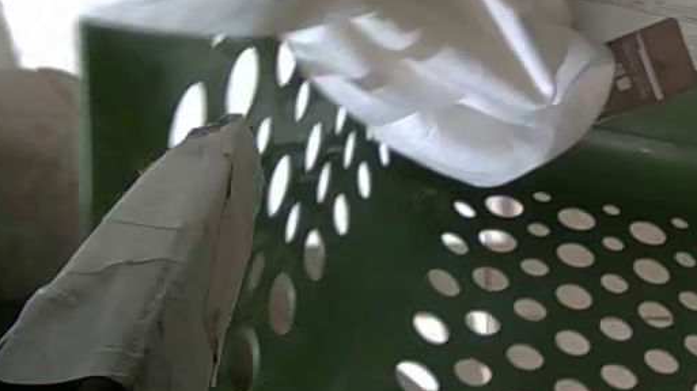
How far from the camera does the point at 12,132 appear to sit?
0.508 metres

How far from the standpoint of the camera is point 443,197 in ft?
1.297

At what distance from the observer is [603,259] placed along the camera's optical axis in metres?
0.379

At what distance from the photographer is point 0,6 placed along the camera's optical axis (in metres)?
0.479

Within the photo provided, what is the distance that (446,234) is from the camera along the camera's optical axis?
0.381 meters

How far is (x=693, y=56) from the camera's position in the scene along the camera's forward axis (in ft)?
1.332

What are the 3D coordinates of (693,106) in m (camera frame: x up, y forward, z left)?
(0.044, 0.415, -0.169)

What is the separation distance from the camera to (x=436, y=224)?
381 millimetres

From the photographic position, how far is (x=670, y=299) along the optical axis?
36.0 centimetres

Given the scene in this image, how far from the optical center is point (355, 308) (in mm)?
329
